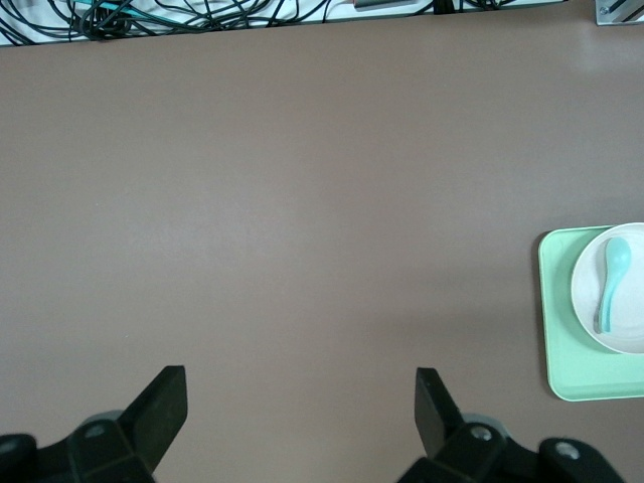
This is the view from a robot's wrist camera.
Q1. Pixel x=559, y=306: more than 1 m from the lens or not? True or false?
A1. false

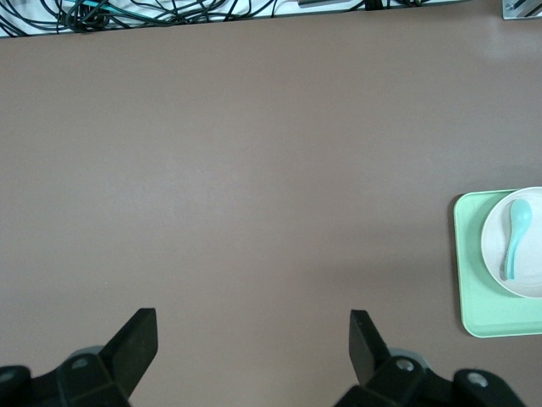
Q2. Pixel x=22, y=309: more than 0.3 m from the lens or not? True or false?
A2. true

